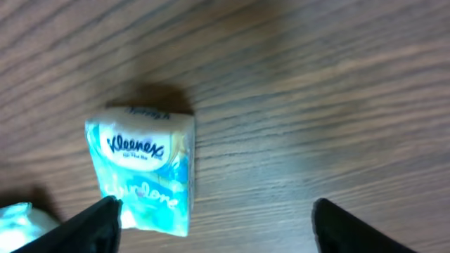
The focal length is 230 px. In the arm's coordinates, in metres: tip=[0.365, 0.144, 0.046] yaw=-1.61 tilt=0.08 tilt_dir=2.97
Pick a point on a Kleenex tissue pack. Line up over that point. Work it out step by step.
Kleenex tissue pack: pixel (139, 138)
Where the gripper would land: (224, 140)
Offset right in the picture ≈ -0.040 m
Offset up in the picture ≈ 0.018 m
Picture right, in the arm's axes = (cos(yaw), sin(yaw)) = (cos(-1.61), sin(-1.61)) = (-0.039, -0.999)
Picture up, in the arm's axes = (-sin(yaw), cos(yaw)) = (0.999, -0.039)
Move = offset right × picture right + offset up × picture up = -0.040 × (-0.039, -0.999) + 0.018 × (0.999, -0.039) = (0.020, 0.039) m
New position = tip + move = (0.365, 0.144) + (0.020, 0.039) = (0.385, 0.183) m
Distance to move = √(0.020² + 0.039²) = 0.044 m
Lined up already (within 0.02 m)? 0.044 ≥ 0.02, so no
